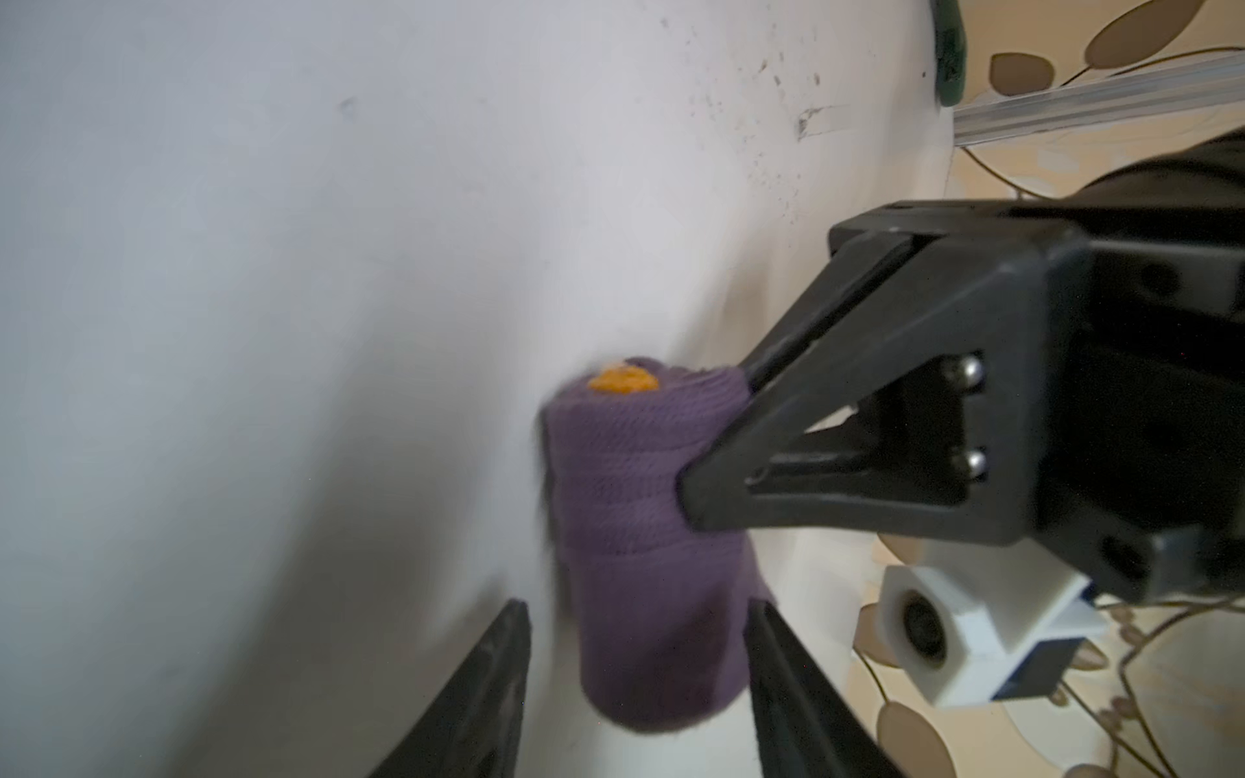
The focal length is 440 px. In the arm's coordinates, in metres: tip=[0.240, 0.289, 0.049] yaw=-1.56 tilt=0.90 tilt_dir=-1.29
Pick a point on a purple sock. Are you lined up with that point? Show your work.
Purple sock: at (663, 581)
Where the gripper would land if lowered vertically: (557, 580)
Offset right in the image ≈ 0.014 m
Offset up in the image ≈ 0.002 m
Image right, in the arm's axes = (cos(yaw), sin(yaw)) = (cos(-1.56), sin(-1.56)) = (0.011, -1.000)
Image up, in the arm's axes = (-sin(yaw), cos(yaw)) = (1.000, 0.011)
Move = offset right × image right + offset up × image up = 0.014 × (0.011, -1.000) + 0.002 × (1.000, 0.011) = (0.002, -0.014) m
Goal = tip + move = (0.240, 0.289) + (0.002, -0.014) = (0.242, 0.275) m
Distance to move = √(0.002² + (-0.014)²) = 0.014 m
Lined up (within 0.02 m)? 0.014 < 0.02, so yes
